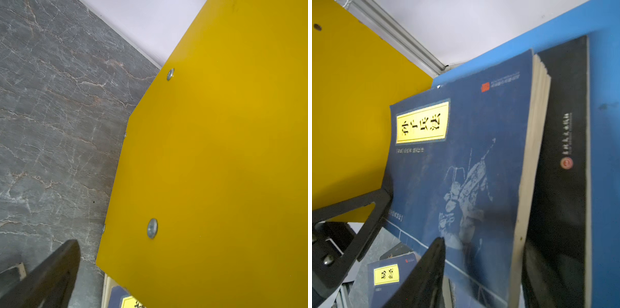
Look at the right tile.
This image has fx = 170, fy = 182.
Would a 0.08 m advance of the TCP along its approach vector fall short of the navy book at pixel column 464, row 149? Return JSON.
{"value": false}
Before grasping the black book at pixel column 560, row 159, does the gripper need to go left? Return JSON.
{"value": false}
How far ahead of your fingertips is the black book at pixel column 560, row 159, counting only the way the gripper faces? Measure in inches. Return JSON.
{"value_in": 1}
